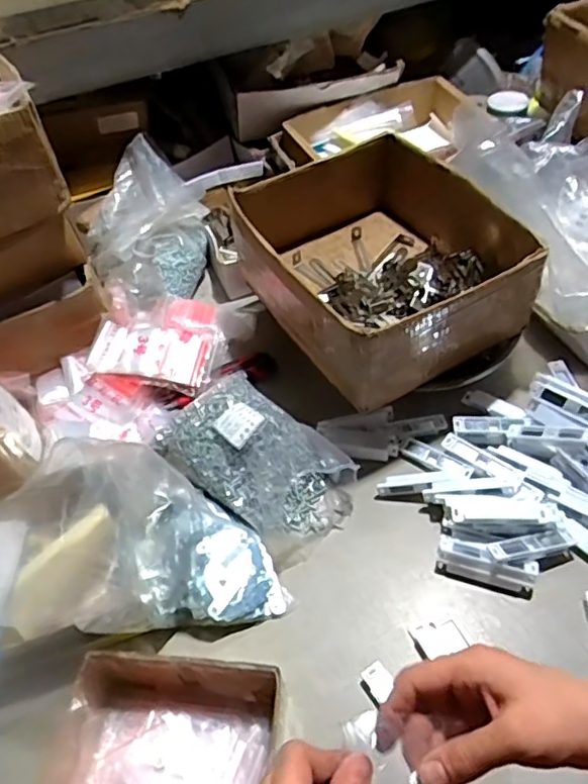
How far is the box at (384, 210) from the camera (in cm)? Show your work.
Opposite edges: (274, 320), (493, 203)
Physical size ~ 29.3 cm
Size in the image = sqrt((493 - 274)**2 + (320 - 203)**2) = 248 px
Focal length ~ 620 px
Depth = focal length * physical size / size in the image = 620 * 29.3 / 248 = 73.2 cm
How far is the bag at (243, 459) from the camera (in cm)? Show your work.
Opposite edges: (196, 398), (332, 531)
Physical size ~ 21.5 cm
Size in the image = sqrt((332 - 196)**2 + (531 - 398)**2) = 190 px
Depth = focal length * physical size / size in the image = 620 * 21.5 / 190 = 70.2 cm
